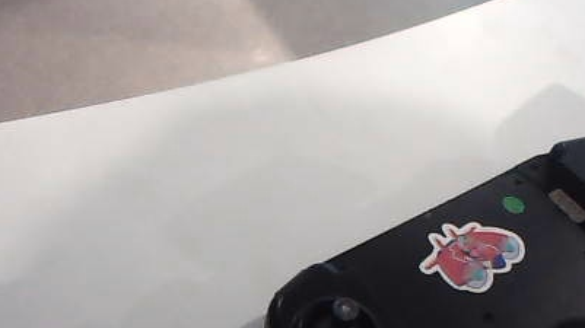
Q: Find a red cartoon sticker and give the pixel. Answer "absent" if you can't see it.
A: column 473, row 257
